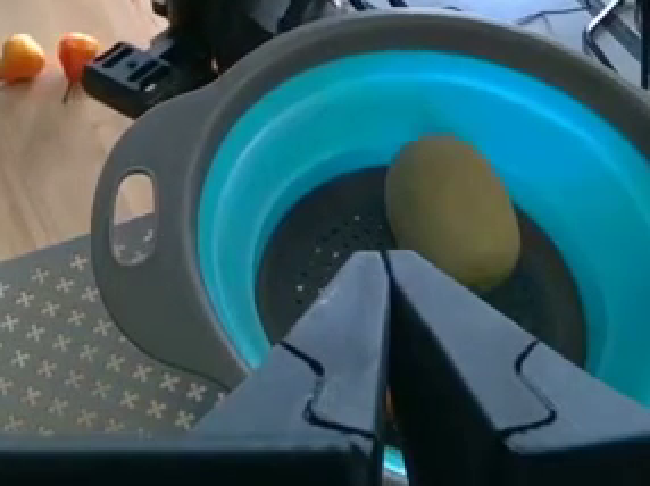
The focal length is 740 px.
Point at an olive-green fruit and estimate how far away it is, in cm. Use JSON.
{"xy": [448, 203], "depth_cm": 28.8}
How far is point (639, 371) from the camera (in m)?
0.256
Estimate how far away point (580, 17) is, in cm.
206.5
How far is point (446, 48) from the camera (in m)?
0.314
